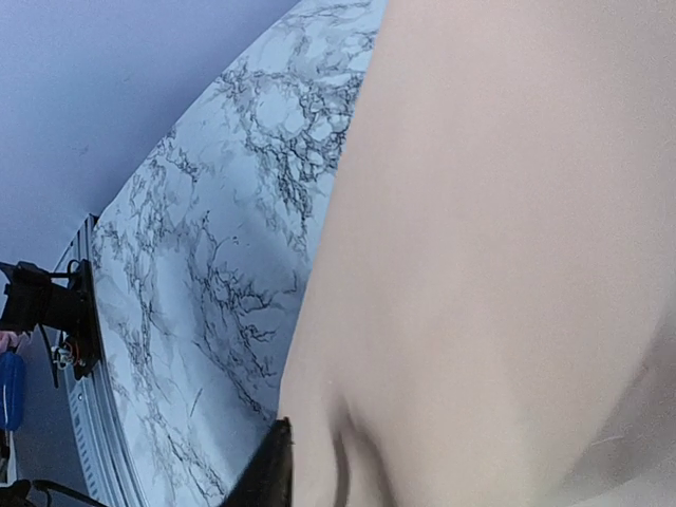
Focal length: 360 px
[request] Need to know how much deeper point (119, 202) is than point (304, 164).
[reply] Point (119, 202) sits 7.5 inches further back.
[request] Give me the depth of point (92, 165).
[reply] Maybe 20.8 inches.
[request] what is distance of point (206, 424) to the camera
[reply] About 10.5 inches from the camera.
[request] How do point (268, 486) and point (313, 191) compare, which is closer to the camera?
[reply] Closer: point (268, 486)
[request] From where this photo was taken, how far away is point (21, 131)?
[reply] About 16.5 inches.
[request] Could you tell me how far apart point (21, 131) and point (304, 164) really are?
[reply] It comes to 19.6 inches.
